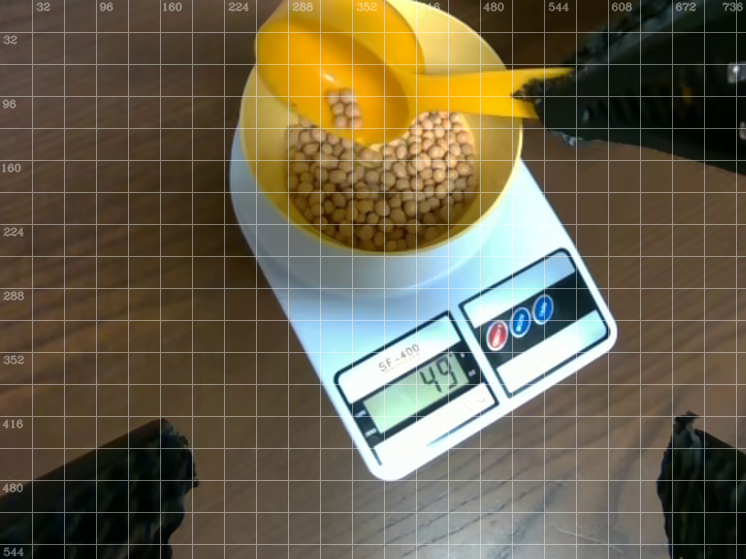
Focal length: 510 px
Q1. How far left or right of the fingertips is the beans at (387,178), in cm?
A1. left: 1.9

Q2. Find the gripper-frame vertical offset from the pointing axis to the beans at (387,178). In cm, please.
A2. up: 1.1

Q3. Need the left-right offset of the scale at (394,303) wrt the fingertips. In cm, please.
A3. left: 1.7

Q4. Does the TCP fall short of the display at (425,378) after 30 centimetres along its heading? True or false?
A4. False

